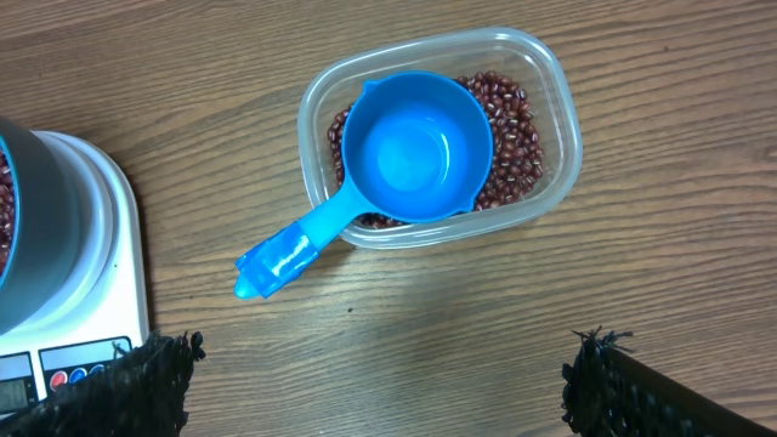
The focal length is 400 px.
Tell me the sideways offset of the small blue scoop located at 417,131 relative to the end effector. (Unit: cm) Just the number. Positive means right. 2.0
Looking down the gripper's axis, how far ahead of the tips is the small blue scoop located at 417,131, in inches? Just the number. 7.5
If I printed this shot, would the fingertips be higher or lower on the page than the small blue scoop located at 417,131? Lower
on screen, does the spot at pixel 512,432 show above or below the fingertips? Below
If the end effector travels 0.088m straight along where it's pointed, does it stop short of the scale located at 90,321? Yes
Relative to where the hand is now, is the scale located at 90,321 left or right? left
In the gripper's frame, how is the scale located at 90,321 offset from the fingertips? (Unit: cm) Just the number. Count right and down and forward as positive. -21.1, 11.2, 14.8
